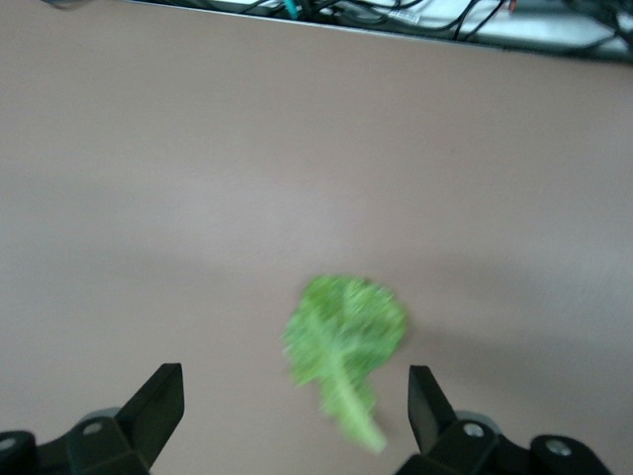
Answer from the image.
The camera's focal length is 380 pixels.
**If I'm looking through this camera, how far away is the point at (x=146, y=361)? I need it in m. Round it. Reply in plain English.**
The point at (x=146, y=361) lies at roughly 0.43 metres from the camera.

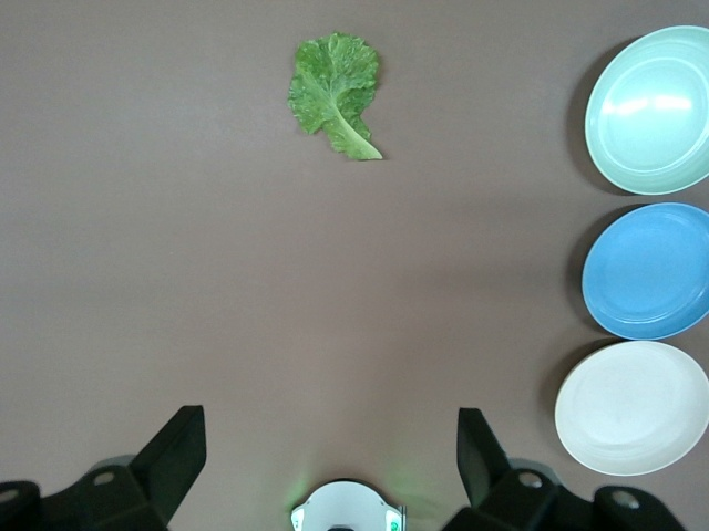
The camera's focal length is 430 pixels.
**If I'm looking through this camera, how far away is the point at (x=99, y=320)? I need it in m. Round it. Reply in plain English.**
The point at (x=99, y=320) lies at roughly 0.66 metres from the camera.

